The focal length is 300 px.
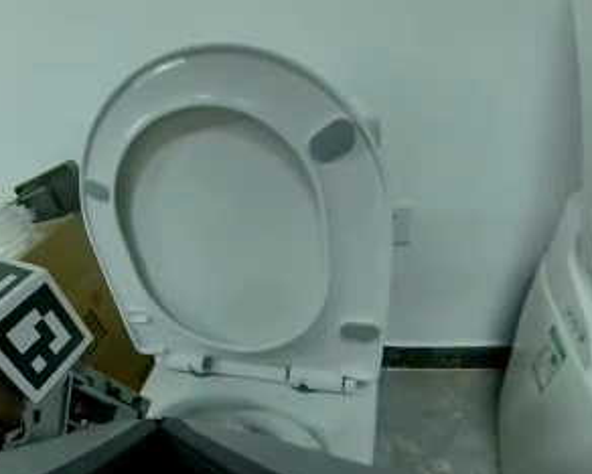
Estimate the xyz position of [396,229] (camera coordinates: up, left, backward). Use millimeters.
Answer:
(15, -198, -649)

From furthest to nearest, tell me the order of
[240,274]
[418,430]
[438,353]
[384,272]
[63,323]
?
1. [438,353]
2. [418,430]
3. [240,274]
4. [384,272]
5. [63,323]

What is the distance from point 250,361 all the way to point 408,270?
16.46 inches

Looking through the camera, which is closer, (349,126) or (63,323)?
(63,323)

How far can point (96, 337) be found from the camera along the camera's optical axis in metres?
0.523

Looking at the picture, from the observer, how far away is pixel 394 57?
0.488 metres

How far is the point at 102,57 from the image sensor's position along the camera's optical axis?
0.479m

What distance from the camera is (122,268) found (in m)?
0.355

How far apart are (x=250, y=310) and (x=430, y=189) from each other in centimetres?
41.6

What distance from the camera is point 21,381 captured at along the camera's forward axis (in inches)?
4.39

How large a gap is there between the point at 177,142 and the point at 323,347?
11.16 inches

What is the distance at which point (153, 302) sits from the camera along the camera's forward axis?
372mm

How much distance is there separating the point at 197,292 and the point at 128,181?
16.4 cm

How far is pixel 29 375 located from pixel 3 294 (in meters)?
0.053

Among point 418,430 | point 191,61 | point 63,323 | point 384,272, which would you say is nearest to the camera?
point 63,323

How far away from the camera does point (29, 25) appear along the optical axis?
1.396 ft

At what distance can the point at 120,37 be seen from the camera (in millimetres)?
464

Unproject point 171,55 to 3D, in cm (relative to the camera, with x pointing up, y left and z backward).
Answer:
(17.1, 9.9, -24.9)

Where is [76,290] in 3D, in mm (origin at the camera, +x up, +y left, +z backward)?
(-102, 418, -483)

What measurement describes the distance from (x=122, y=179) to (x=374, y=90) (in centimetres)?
42.2

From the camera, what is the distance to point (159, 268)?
36.3cm

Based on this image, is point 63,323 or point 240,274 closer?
point 63,323
